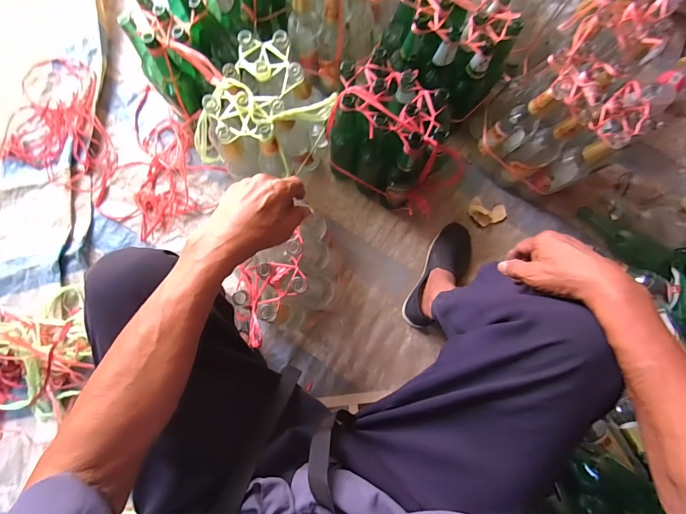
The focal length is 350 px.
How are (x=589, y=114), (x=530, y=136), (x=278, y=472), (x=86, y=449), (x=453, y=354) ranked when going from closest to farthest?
(x=86, y=449)
(x=278, y=472)
(x=453, y=354)
(x=589, y=114)
(x=530, y=136)

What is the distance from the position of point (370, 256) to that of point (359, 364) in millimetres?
250

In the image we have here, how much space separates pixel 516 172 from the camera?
0.774 meters

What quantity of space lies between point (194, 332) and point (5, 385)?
0.766 m

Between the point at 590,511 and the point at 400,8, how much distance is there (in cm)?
101.9

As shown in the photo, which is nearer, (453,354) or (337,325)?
(453,354)

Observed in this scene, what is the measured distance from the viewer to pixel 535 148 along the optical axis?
2.422ft

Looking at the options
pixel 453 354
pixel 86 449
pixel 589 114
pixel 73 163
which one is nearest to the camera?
pixel 86 449

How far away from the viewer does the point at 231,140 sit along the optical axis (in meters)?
0.614

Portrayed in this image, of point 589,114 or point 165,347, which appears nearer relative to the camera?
point 165,347

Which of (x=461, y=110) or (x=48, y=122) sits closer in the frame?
(x=461, y=110)

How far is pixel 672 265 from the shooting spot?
74.6 cm

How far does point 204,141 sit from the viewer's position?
2.295ft

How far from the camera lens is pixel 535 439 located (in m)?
0.346

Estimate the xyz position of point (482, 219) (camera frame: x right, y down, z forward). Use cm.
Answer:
(33.4, -8.9, 83.0)

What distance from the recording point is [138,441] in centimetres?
29.5

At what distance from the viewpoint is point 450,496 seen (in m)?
0.369

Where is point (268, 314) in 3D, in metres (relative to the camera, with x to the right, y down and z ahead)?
(-0.121, 0.093, 0.559)

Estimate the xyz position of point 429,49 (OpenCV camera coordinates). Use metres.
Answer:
(0.187, -0.449, 0.746)

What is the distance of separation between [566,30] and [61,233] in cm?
121.0

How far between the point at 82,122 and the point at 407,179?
31.95 inches

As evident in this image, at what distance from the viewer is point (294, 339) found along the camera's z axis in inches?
31.25

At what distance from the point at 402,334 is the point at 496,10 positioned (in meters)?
0.686
